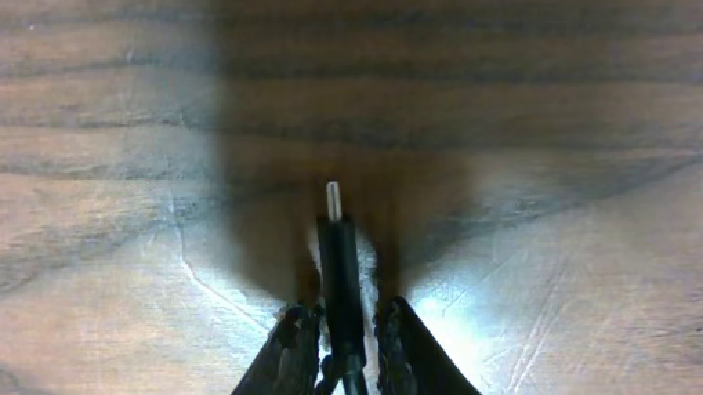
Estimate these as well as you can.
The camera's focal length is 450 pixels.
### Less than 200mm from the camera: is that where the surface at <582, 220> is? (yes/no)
yes

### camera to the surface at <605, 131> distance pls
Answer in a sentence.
Looking through the camera, the surface at <605, 131> is about 79mm away.

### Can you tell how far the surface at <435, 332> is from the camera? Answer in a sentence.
From the look of it, the surface at <435, 332> is 98mm from the camera.

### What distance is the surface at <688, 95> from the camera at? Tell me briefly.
From the lens, the surface at <688, 95> is about 75mm away.

